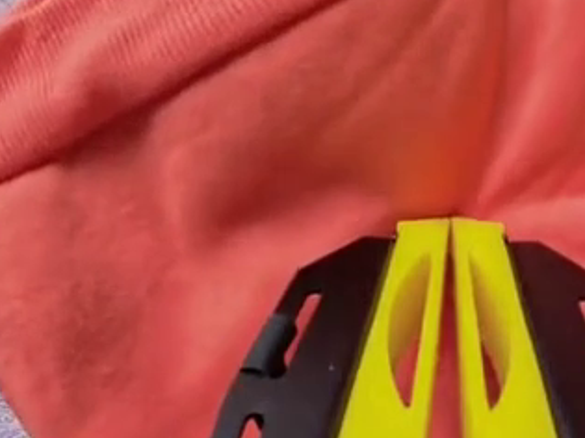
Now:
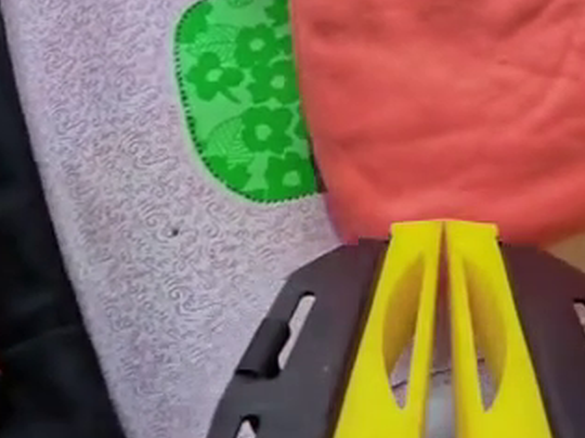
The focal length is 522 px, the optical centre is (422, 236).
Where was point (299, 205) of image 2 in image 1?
out of view
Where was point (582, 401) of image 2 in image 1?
on the gripper
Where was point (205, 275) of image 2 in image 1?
out of view
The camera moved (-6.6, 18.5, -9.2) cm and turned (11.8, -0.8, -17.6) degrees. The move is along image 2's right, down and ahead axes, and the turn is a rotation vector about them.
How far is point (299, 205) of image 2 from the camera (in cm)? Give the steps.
Same point in image 1: out of view, so can't triangulate
Depth ≈ 26.9 cm
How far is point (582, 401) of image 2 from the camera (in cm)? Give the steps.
Same point in image 1: it moves with the camera, so can't triangulate
Depth ≈ 8.0 cm
